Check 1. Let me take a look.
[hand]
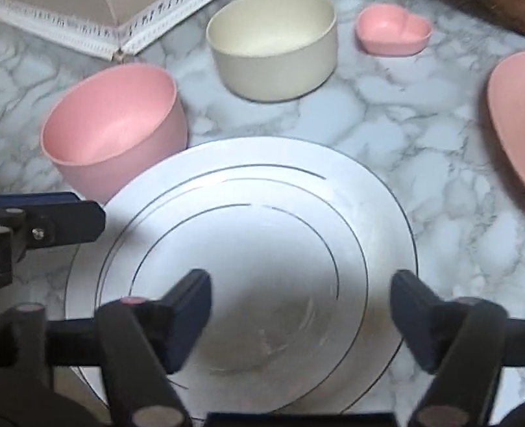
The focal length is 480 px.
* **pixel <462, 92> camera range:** 376 mm
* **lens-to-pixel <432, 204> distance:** 314 mm
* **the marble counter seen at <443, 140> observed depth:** 348 mm
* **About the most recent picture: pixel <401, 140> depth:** 356 mm
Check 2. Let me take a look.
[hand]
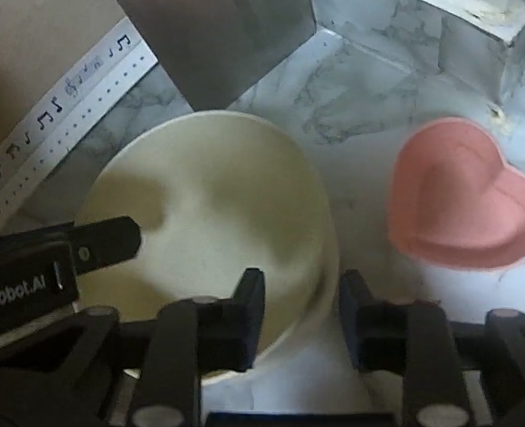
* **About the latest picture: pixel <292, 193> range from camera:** 185 mm
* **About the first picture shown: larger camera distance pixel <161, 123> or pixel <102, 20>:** Pixel <102, 20>
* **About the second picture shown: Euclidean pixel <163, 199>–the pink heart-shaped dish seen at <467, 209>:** 137 mm
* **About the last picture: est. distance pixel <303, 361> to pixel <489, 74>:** 163 mm
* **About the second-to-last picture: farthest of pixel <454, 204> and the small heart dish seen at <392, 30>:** The small heart dish seen at <392, 30>
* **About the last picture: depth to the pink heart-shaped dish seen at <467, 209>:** 209 mm
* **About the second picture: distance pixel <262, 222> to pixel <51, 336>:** 120 mm
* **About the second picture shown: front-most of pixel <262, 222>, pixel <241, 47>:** Pixel <262, 222>
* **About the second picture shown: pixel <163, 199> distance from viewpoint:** 206 mm
